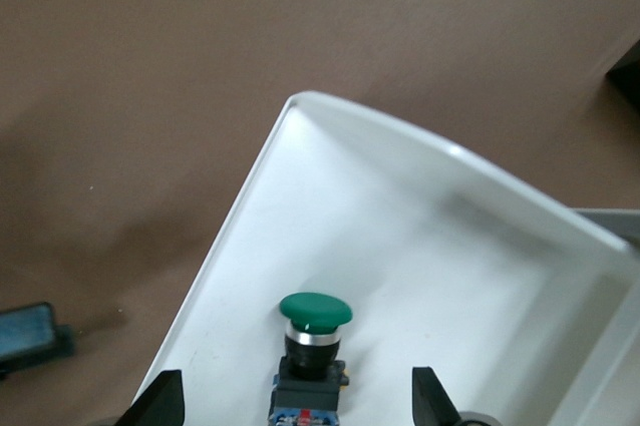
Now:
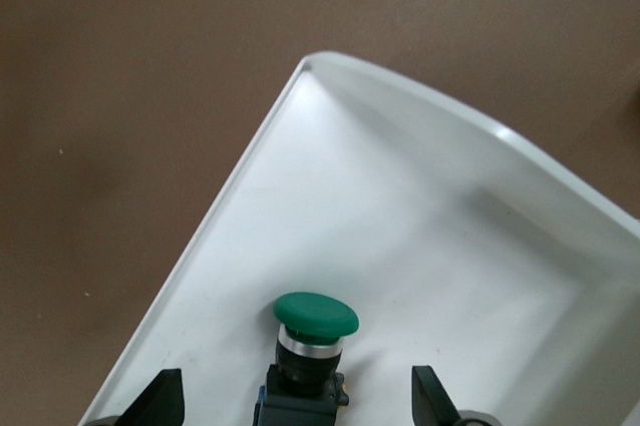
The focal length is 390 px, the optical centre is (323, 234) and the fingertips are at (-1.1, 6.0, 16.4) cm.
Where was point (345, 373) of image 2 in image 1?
[347, 360]
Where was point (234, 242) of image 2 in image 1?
[245, 253]
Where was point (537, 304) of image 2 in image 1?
[512, 288]
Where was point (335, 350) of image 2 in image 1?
[334, 338]
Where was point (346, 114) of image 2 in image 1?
[331, 140]
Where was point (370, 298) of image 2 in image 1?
[364, 293]
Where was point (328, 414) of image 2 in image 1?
[332, 393]
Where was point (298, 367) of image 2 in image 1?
[304, 355]
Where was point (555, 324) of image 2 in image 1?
[530, 305]
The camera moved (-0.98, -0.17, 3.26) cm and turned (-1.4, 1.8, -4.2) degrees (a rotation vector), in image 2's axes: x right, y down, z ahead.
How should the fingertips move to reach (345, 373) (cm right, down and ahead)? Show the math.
Match in image 1: (347, 360)
Lens distortion: small
Without the rotation = (347, 360) rotated by (1.4, -1.8, 4.2) degrees = (326, 350)
Shift in y = 350 - 373 = -23 px
Pixels from centre = 350 - 234 = 116 px
Depth = (focal length · move down - pixels from centre · move ahead) / shift = (390 · (-0.17) - 116 · 3.26) / (-23) = (-66.3 - 378.16) / (-23) = -444.46 / (-23) = 19.3 cm
Right of the camera = (x - centre x) · depth / focal length = (345 - 323) · 19.3 / 390 = 1.1 cm
Down from the camera = (y - centre y) · depth / focal length = (373 - 234) · 19.3 / 390 = 6.9 cm
From the fingertips = (right, down, depth) - fingertips = (1.1, 6.9, 19.3) - (-1.1, 6.0, 16.4) = (2.2, 0.9, 2.9) cm
Is that point where the fingertips would close? no
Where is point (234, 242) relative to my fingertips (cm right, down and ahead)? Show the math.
Match in image 1: (245, 253)
Lens distortion: small
Without the rotation = (245, 253) rotated by (1.4, -1.8, 4.2) degrees = (231, 237)
Shift in y = 237 - 242 = -5 px, too small to triangulate
Estimated depth ≈ 18.6 cm
Right of the camera = (x - centre x) · depth / focal length = (234 - 323) · 18.6 / 390 = -4.2 cm
Down from the camera = (y - centre y) · depth / focal length = (242 - 234) · 18.6 / 390 = 0.4 cm
From the fingertips = (right, down, depth) - fingertips = (-4.2, 0.4, 18.6) - (-1.1, 6.0, 16.4) = (-3.1, -5.6, 2.2) cm
Is that point where the fingertips would close? no
